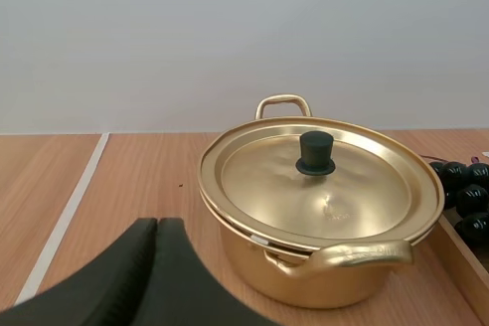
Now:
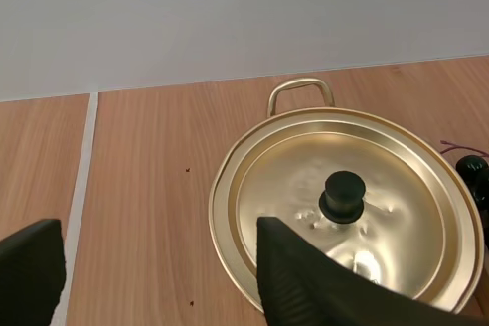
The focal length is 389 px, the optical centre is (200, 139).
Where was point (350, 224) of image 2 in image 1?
[323, 176]
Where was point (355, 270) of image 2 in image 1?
[328, 207]
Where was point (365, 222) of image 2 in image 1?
[337, 177]
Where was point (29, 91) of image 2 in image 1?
[49, 126]
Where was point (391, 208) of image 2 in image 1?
[360, 172]
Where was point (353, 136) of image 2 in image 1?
hidden
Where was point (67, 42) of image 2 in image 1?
[93, 79]
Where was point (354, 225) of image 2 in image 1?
[327, 177]
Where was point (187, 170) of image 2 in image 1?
[180, 185]
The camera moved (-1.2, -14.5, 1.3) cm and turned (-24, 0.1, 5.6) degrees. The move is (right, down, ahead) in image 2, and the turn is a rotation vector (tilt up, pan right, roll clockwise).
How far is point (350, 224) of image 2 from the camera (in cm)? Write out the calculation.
Match in image 1: (323, 176)
Lens distortion: small
With the camera's turn undone = (323, 176) rotated by (24, -0.1, -5.6) degrees = (324, -5)
Shift in y = -5 - 224 = -229 px
Pixels from centre = -5 - 139 = -144 px
Depth = (focal length * move down - pixels from centre * move ahead) / shift = (389 * (-14.5) - (-144) * 1.3) / (-229) = (-5640.5 - (-187.2)) / (-229) = -5453.3 / (-229) = 23.8 cm
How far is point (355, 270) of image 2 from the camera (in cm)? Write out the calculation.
Match in image 1: (328, 207)
Lens distortion: small
With the camera's turn undone = (328, 207) rotated by (24, -0.1, -5.6) degrees = (328, 28)
Shift in y = 28 - 270 = -242 px
Pixels from centre = 28 - 139 = -111 px
Depth = (focal length * move down - pixels from centre * move ahead) / shift = (389 * (-14.5) - (-111) * 1.3) / (-242) = (-5640.5 - (-144.3)) / (-242) = -5496.2 / (-242) = 22.7 cm
